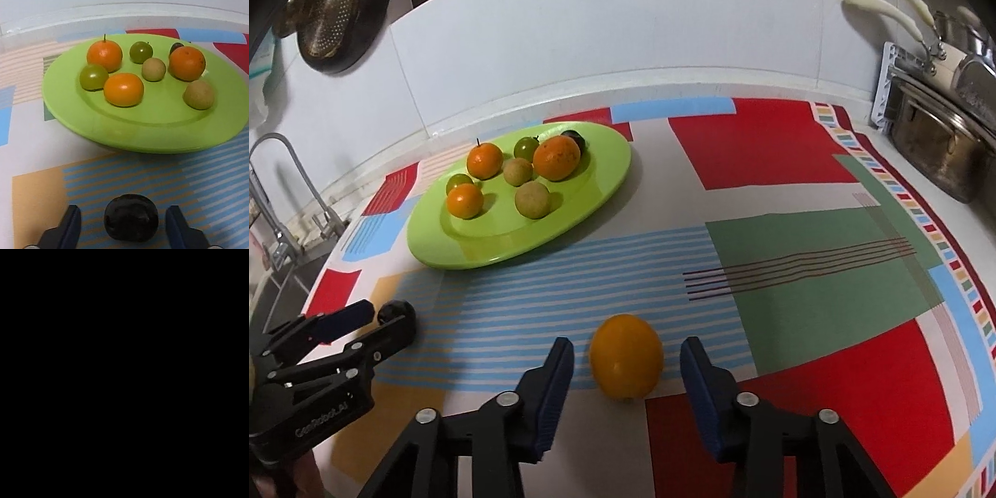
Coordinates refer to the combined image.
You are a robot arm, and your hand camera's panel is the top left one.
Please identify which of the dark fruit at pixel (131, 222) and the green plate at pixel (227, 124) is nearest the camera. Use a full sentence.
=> Looking at the dark fruit at pixel (131, 222) and the green plate at pixel (227, 124), what sits nearer the lens is the dark fruit.
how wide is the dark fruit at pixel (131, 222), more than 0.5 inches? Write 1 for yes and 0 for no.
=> 1
